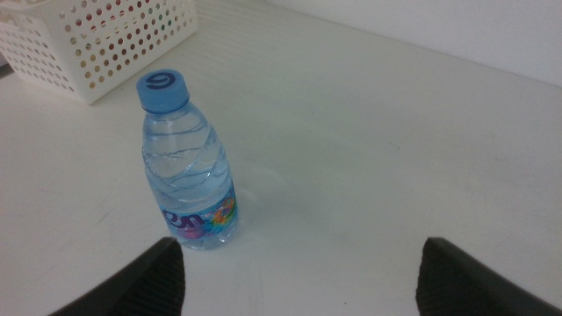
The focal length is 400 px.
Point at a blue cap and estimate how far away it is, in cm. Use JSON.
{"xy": [162, 91], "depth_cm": 25.9}
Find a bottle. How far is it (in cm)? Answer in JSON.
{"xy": [186, 163], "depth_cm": 28.8}
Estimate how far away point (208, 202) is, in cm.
31.5
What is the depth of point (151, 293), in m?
0.094
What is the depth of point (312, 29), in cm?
65.2
